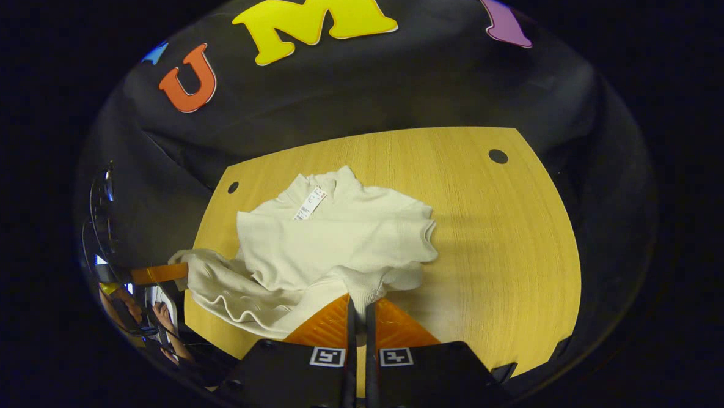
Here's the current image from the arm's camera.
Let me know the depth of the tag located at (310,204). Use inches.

18.6 inches

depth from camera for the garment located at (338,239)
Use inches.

15.7 inches

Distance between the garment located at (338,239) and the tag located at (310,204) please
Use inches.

5.3 inches

